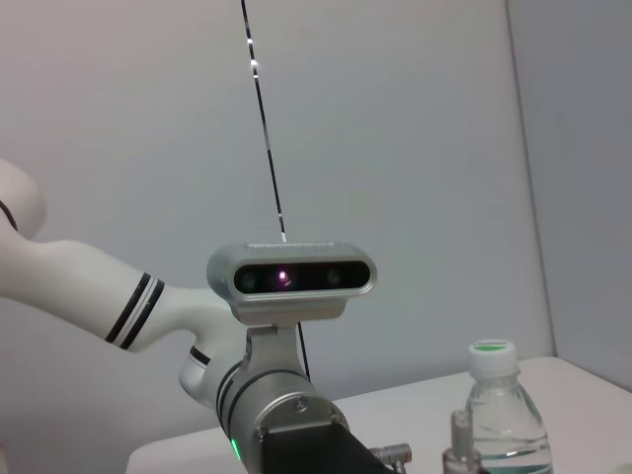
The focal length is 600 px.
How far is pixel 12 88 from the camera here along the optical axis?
75.2 cm

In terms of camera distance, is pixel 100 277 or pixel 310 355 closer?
pixel 100 277

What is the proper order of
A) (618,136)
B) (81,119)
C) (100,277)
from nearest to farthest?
(100,277) < (618,136) < (81,119)

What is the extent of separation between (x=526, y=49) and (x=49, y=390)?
0.764 meters

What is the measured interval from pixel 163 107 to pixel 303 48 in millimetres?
200

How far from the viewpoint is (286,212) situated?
2.711 feet

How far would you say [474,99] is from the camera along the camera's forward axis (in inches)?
32.77

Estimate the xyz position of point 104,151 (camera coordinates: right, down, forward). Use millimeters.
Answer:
(-280, -112, 772)

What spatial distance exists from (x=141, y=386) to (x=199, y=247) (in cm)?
20.0

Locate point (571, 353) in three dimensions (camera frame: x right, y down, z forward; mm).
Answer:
(342, 158, 832)

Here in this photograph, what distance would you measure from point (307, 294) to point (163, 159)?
1.637 ft

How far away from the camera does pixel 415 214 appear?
0.843 meters

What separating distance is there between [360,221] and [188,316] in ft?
1.342

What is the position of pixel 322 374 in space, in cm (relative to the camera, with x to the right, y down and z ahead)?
(-0.1, 19.5, 85.8)

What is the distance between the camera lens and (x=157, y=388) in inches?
31.67

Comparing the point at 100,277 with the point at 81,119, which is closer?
the point at 100,277

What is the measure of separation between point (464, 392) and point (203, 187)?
1.437ft

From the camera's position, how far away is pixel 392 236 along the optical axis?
33.22 inches

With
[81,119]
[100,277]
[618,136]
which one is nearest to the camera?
[100,277]

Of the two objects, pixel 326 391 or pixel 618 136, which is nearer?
pixel 618 136

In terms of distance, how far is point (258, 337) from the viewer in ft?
1.272

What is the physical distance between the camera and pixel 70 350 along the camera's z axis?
781 millimetres

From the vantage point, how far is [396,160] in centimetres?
83.1
